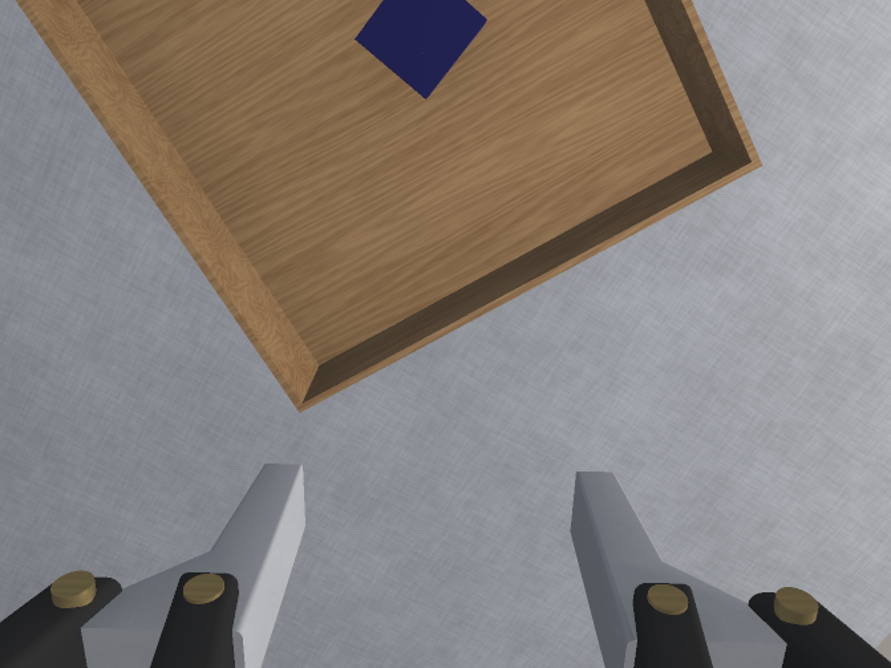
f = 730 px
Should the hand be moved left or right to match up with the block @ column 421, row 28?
Left, judging by the image.
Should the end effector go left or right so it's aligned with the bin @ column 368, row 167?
Easy: left.
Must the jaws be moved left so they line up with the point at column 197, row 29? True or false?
true
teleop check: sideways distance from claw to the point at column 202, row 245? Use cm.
Maybe 13.1 centimeters to the left.
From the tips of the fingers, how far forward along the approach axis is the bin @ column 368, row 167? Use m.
Estimated 0.326 meters.
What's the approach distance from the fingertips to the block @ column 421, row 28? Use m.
About 0.279 meters along the axis.
